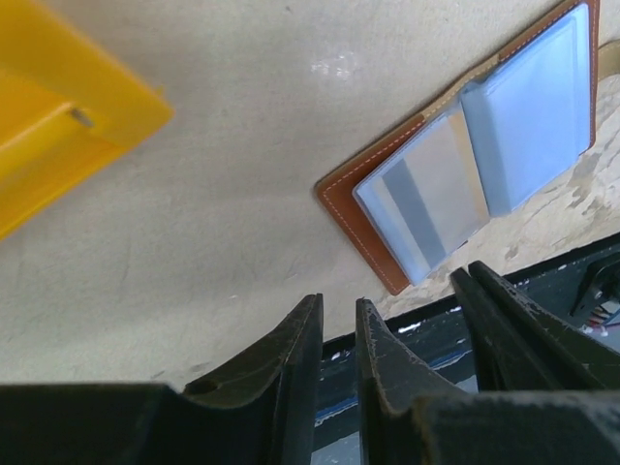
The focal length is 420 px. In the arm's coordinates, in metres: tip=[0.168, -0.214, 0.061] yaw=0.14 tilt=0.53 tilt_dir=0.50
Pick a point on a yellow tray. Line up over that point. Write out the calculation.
Yellow tray: at (50, 108)
Going straight down, the gripper lands at: (283, 223)
Gap right in the picture: about -0.059 m
Gap up in the picture: about 0.078 m
Picture right, in the arm's axes = (cos(yaw), sin(yaw)) = (cos(0.14), sin(0.14)) = (0.990, 0.140)
Picture up, in the arm's axes = (-sin(yaw), cos(yaw)) = (-0.140, 0.990)
Move = gap right * picture right + gap up * picture up = -0.059 * (0.990, 0.140) + 0.078 * (-0.140, 0.990) = (-0.069, 0.069) m
Goal = tip + move = (0.168, -0.214) + (-0.069, 0.069) = (0.099, -0.145) m
Length of the move = sqrt((-0.069)^2 + 0.069^2) = 0.098 m
Lined up before the move (within 0.02 m)? 0.098 >= 0.02, so no
